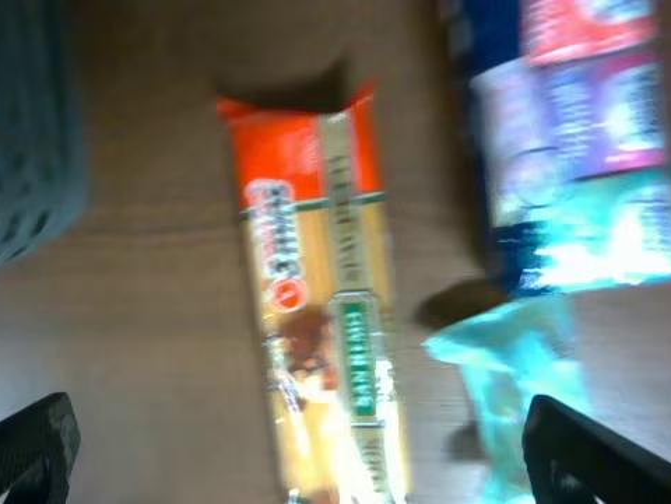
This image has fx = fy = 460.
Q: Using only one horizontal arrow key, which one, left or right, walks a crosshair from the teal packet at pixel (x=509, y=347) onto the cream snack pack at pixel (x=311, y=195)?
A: left
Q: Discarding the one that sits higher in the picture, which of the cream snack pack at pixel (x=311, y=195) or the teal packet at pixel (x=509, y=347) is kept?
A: the teal packet
